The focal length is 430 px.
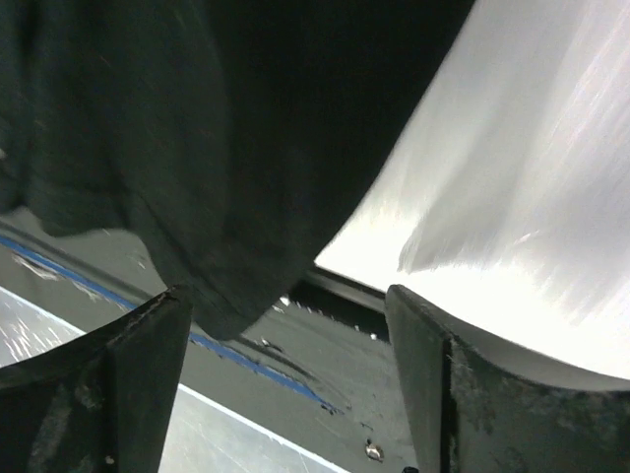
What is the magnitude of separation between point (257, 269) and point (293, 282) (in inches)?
0.68

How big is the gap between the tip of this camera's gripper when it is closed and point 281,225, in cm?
2.9

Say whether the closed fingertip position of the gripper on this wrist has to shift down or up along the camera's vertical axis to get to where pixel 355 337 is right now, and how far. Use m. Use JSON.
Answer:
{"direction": "down", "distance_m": 0.025}

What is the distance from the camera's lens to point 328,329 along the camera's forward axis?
189 millimetres

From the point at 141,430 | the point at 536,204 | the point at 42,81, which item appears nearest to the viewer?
the point at 141,430

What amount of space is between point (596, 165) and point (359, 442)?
0.580 ft

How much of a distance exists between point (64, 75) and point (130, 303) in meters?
0.131

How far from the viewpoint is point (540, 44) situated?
0.105m

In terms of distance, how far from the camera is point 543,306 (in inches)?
5.67

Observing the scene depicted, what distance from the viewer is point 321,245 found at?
166 mm

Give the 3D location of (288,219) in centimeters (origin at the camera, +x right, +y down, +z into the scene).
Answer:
(-1.0, -0.7, 16.4)

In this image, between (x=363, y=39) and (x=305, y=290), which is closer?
(x=363, y=39)

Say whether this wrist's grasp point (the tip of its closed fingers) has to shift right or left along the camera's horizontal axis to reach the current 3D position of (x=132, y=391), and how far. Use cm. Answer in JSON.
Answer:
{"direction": "left", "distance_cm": 3.1}

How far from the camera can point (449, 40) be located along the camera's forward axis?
0.111m

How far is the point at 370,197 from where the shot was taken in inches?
5.76

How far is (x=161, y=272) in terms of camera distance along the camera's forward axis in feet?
0.694

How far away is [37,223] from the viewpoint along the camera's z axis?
0.773ft

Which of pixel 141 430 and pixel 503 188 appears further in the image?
pixel 503 188

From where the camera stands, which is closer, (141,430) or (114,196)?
(141,430)

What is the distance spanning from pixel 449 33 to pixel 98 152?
150 millimetres

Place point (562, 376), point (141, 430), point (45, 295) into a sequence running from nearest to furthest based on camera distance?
point (562, 376) < point (141, 430) < point (45, 295)

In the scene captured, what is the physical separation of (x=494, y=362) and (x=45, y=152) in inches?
7.97

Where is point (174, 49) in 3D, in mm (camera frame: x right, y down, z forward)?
(-47, -63, 141)

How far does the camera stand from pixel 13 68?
177 mm

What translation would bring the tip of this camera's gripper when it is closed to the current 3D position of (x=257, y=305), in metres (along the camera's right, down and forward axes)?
(-0.017, 0.014, 0.050)

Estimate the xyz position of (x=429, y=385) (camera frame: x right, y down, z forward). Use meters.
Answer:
(0.028, 0.037, 0.107)

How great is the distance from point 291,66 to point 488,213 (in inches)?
2.93
